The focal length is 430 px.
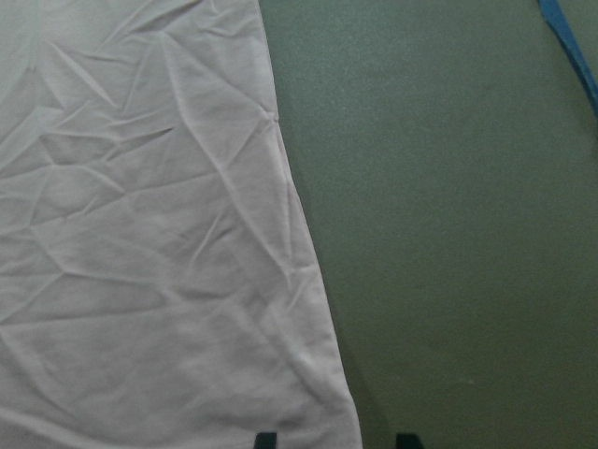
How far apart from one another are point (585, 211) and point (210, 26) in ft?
0.623

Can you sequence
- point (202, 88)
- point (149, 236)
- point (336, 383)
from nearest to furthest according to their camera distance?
point (336, 383) → point (149, 236) → point (202, 88)

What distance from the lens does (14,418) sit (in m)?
0.161

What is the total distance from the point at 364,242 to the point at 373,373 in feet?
0.166

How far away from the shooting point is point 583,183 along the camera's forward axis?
0.180m

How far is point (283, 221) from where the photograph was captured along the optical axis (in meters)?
0.180

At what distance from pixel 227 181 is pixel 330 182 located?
0.044 meters

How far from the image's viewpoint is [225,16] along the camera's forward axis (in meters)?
0.216

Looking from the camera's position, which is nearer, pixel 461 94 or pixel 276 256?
pixel 276 256

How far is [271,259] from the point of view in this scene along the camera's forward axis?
175 mm

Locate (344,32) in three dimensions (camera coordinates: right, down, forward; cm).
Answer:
(2.1, -9.3, 21.0)

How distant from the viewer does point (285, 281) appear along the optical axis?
0.172 meters

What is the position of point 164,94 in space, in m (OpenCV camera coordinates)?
(-0.064, -0.060, 0.203)

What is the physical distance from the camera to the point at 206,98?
20.1 centimetres

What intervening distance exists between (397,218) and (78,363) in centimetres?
13.9

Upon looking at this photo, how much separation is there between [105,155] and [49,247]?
0.046 meters

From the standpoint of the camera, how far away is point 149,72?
0.207 metres

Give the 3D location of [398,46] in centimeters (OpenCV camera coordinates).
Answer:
(4.7, -8.4, 20.6)

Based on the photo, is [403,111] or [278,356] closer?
[278,356]

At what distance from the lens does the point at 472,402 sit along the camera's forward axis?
0.512 ft

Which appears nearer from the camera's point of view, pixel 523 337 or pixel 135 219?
pixel 523 337

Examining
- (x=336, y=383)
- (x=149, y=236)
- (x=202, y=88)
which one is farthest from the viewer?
(x=202, y=88)
